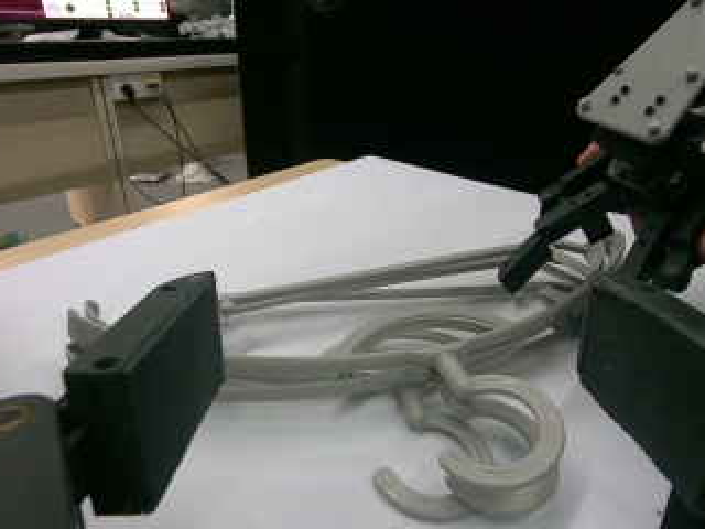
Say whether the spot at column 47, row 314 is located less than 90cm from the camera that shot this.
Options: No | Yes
Yes

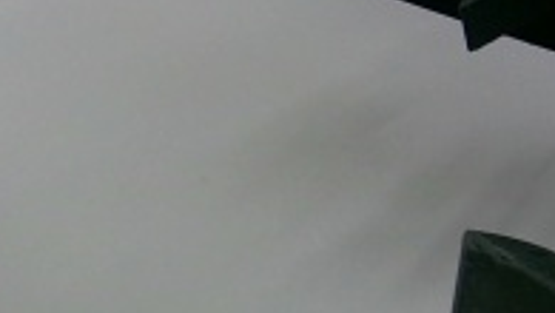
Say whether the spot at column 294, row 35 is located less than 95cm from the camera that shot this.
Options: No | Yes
Yes

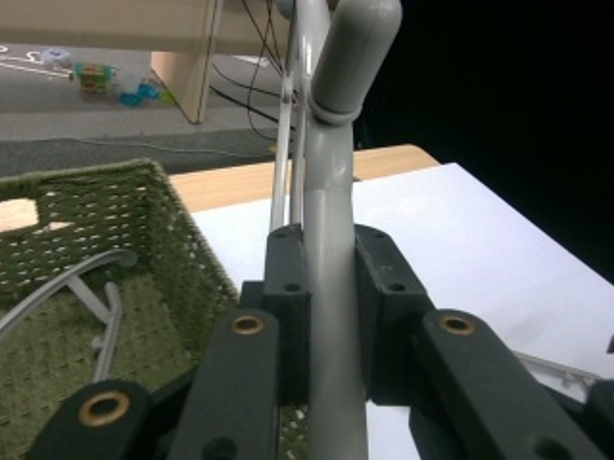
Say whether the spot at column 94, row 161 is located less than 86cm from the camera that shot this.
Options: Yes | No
No

